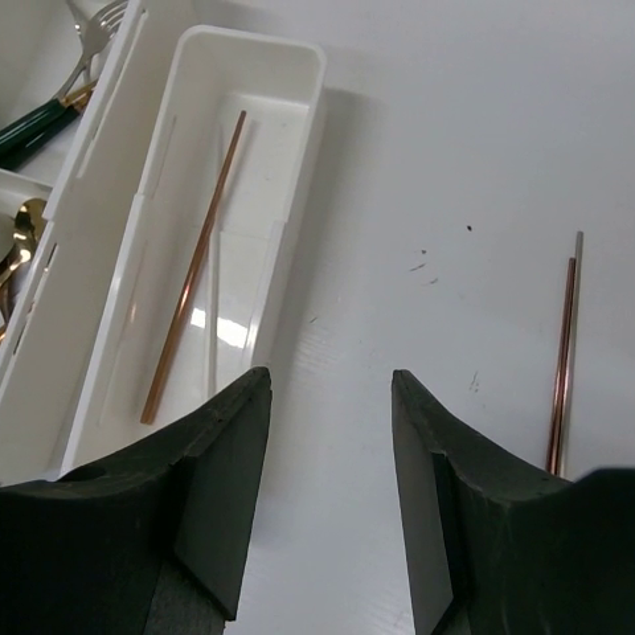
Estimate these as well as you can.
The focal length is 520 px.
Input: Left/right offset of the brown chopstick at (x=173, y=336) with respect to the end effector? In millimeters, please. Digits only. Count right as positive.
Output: -117
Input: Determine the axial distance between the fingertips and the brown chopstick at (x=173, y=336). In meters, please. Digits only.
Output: 0.138
